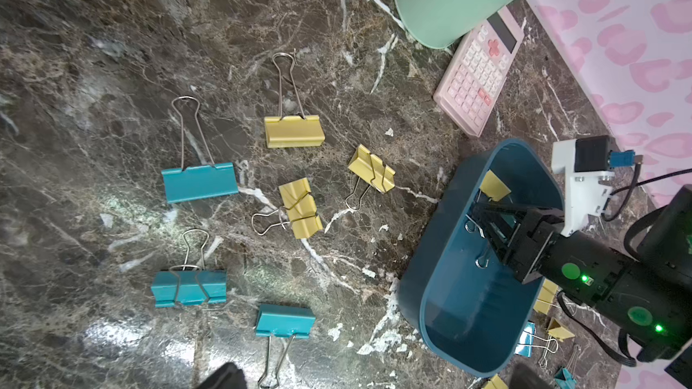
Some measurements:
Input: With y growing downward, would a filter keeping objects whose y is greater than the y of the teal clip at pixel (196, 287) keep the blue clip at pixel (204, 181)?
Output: no
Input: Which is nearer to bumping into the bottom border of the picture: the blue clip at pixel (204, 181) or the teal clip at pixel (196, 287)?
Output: the teal clip
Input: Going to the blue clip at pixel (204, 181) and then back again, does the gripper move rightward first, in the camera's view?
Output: no
